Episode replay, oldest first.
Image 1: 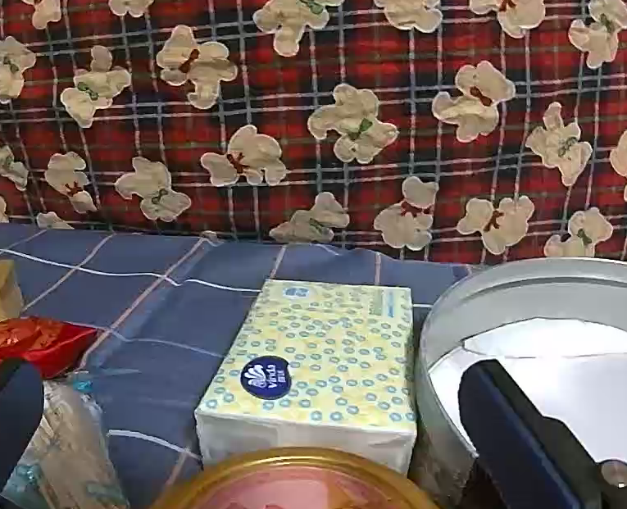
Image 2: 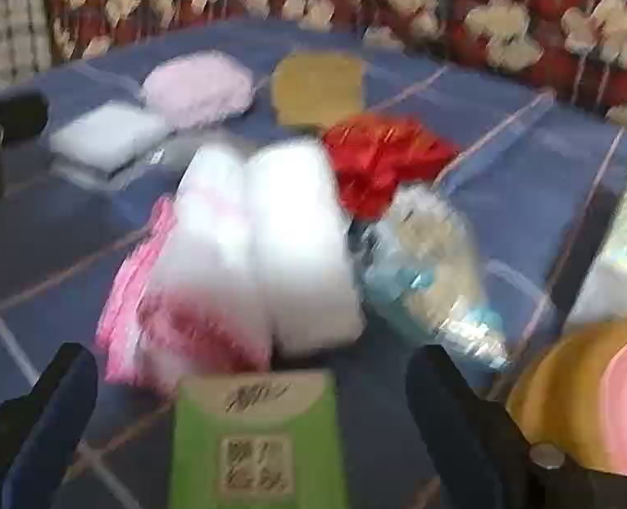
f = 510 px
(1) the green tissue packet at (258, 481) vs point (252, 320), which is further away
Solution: Point (252, 320).
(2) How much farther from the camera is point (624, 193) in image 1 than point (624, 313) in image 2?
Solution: 26.3cm.
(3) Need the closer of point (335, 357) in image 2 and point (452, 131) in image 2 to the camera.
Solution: Point (335, 357) in image 2.
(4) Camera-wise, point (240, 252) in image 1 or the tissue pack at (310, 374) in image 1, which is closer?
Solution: The tissue pack at (310, 374) in image 1.
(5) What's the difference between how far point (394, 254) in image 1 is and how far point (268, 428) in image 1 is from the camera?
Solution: About 29.3cm.
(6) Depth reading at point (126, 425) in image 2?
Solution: About 16.2cm.
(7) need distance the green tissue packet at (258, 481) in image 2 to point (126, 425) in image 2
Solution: About 6.7cm.
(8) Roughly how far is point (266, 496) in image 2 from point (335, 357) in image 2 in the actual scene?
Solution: About 8.4cm.
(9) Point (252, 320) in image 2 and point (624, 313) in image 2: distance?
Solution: About 15.0cm.
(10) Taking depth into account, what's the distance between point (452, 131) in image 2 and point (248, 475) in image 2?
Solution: About 29.9cm.
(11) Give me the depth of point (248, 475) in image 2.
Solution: About 12.0cm.
